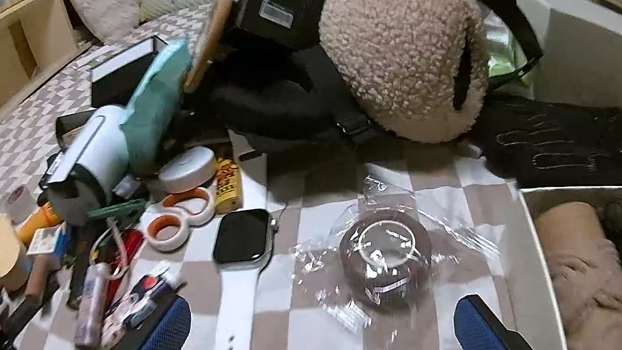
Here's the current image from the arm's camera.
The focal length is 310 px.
Operator: Which object has the smaller footprint in reality, the fuzzy beige earmuff at pixel (x=401, y=30) or the brown tape roll at pixel (x=387, y=248)?
Robot: the brown tape roll
Operator: Is the fuzzy beige earmuff at pixel (x=401, y=30) down or up from the brown tape roll at pixel (x=387, y=248), going by the image?
Robot: up
